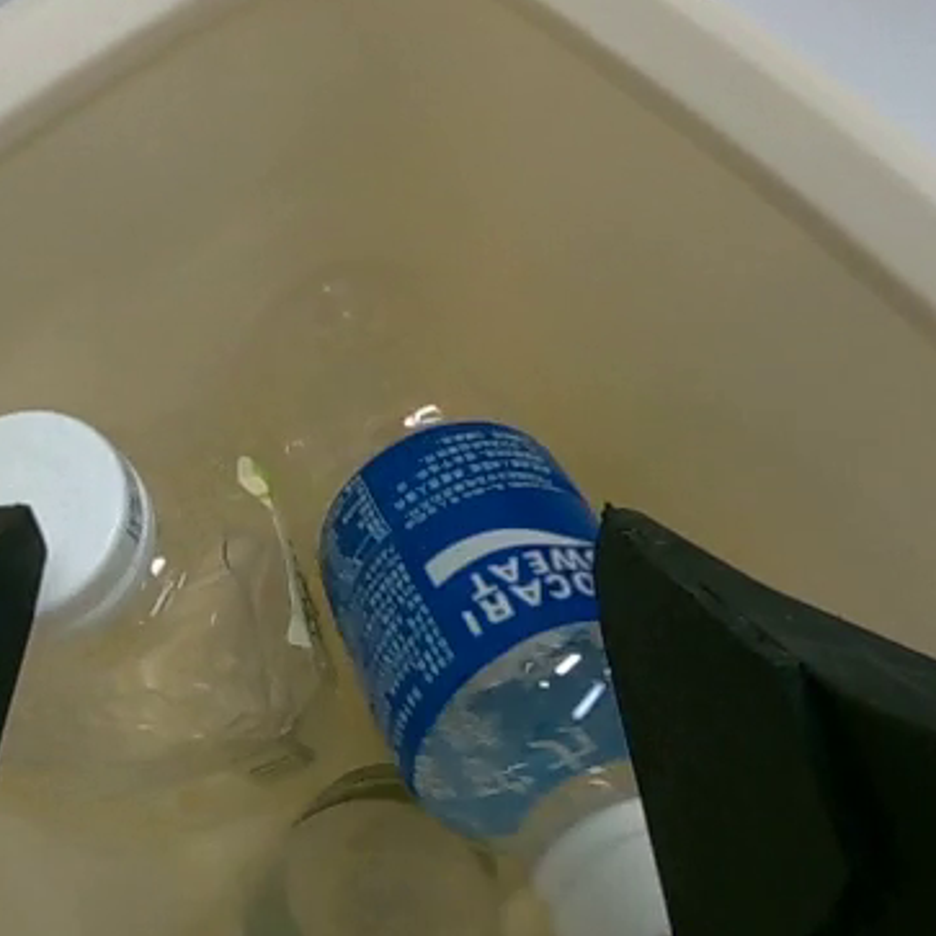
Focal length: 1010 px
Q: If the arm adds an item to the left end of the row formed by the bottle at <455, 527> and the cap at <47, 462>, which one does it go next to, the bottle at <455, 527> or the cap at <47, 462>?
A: the cap
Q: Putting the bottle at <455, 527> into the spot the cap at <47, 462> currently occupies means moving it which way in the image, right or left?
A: left
